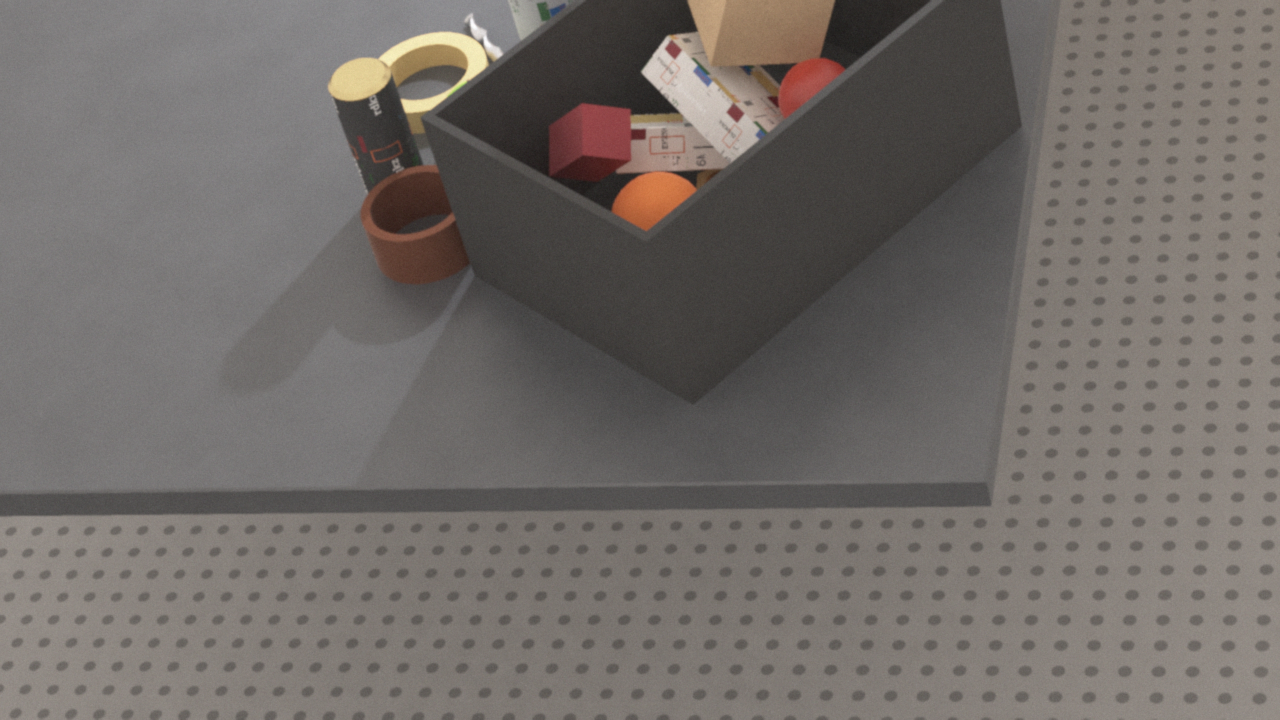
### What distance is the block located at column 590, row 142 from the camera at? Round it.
Depth: 2.4 metres.

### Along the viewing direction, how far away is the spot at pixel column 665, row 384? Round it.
Roughly 2.3 metres from the viewpoint.

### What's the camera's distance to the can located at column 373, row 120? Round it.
Its depth is about 2.5 metres.

